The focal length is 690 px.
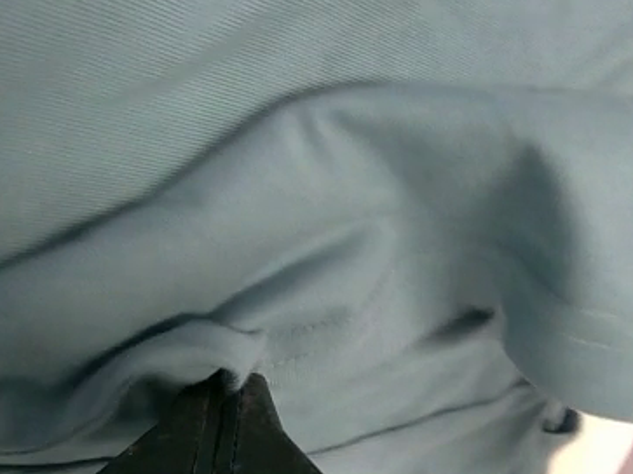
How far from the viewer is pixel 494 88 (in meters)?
0.164

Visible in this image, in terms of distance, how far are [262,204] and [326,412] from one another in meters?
0.066

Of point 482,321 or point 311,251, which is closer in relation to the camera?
point 311,251

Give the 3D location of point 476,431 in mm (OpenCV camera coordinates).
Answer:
(52, 64, 224)

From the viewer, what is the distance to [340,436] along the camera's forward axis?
0.181 metres

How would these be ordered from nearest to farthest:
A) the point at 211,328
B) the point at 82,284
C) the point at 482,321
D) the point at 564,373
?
the point at 82,284 < the point at 211,328 < the point at 564,373 < the point at 482,321

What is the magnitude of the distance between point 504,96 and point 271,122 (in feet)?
0.189

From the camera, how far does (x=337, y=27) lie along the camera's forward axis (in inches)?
5.27

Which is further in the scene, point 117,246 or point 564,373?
point 564,373

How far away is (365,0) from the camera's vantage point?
0.136 metres

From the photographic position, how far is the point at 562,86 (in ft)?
0.608

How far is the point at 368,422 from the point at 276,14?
110 millimetres

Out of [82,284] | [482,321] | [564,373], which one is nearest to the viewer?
[82,284]

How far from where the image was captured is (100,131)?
0.358 feet

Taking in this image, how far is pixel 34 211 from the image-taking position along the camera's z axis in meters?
0.106

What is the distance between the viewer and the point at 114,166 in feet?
0.371

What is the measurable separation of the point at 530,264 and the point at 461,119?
0.123 ft

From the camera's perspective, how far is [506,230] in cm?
16.1

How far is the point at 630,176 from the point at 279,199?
0.078m

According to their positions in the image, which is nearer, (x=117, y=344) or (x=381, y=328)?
(x=117, y=344)

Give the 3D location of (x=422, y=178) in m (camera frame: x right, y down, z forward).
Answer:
(0.023, -0.012, 0.153)

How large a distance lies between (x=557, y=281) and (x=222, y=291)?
2.90 inches

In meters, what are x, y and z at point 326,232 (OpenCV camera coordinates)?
(0.002, -0.001, 0.146)
